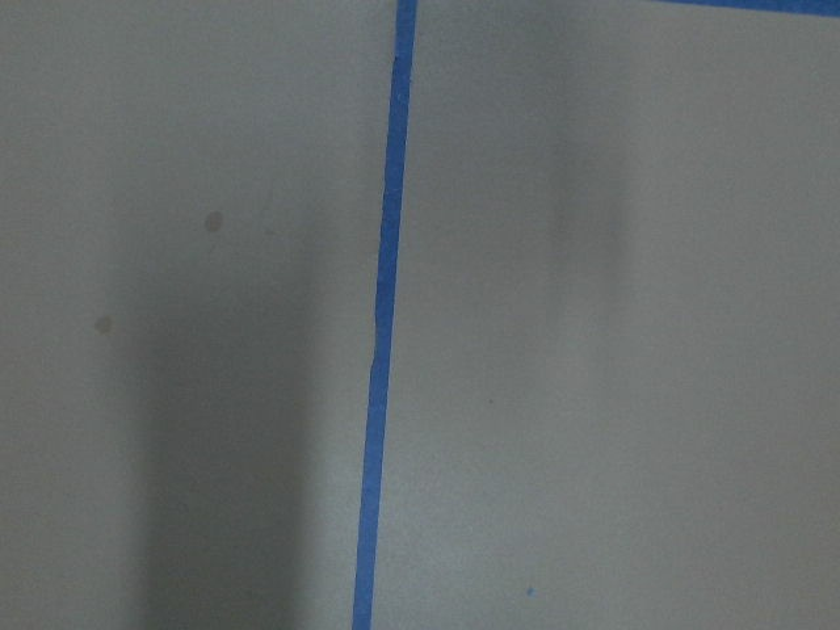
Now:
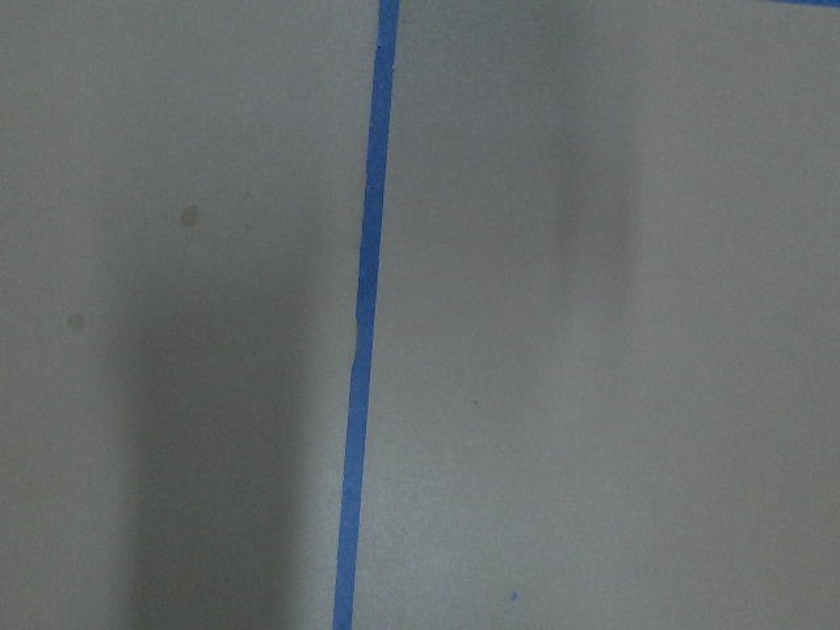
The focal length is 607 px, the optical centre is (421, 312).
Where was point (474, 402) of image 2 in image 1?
[490, 401]
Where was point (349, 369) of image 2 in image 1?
[368, 369]
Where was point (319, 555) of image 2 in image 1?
[339, 552]
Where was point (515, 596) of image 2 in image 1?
[530, 591]
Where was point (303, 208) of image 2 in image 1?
[324, 213]
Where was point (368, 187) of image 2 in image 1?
[386, 192]
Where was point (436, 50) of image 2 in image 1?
[451, 61]
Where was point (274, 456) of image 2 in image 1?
[296, 454]
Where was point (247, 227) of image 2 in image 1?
[269, 232]
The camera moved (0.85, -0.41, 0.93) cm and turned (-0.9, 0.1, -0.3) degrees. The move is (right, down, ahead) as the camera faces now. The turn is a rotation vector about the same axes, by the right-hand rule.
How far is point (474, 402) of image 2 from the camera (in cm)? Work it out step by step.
Same point in image 1: (490, 401)
Lens distortion: small
Without the rotation = (490, 401) rotated by (0.9, -0.1, 0.3) degrees = (488, 392)
Disparity in x = 488 − 474 = 14 px
Pixels from centre = 488 − 421 = 67 px
Depth = (focal length × move right − pixels from centre × move ahead) ÷ disparity = (607 × 0.85 − 67 × 0.93) ÷ 14 = (515.95 − 62.31) ÷ 14 = 453.64 ÷ 14 = 32.4 cm
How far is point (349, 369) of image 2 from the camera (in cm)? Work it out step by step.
Same point in image 1: (368, 369)
Lens distortion: small
Without the rotation = (368, 369) rotated by (0.9, -0.1, 0.3) degrees = (367, 359)
Disparity in x = 367 − 349 = 18 px
Pixels from centre = 367 − 421 = -54 px
Depth = (focal length × move right − pixels from centre × move ahead) ÷ disparity = (607 × 0.85 − (-54) × 0.93) ÷ 18 = (515.95 − (-50.22)) ÷ 18 = 566.17 ÷ 18 = 31.5 cm
